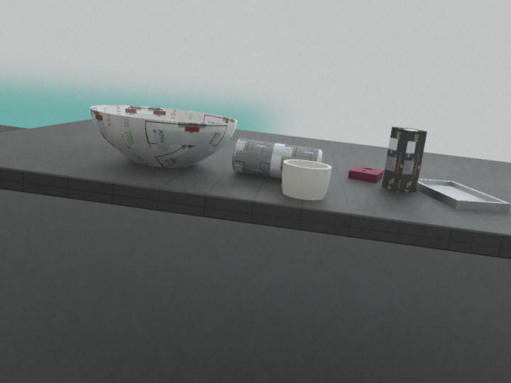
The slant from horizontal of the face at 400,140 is 90°.
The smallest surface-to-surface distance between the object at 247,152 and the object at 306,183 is 4cm.
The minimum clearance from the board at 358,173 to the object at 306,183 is 15cm.
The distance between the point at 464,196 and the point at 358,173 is 17cm.
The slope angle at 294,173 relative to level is 88°.
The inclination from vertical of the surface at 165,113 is 12°.
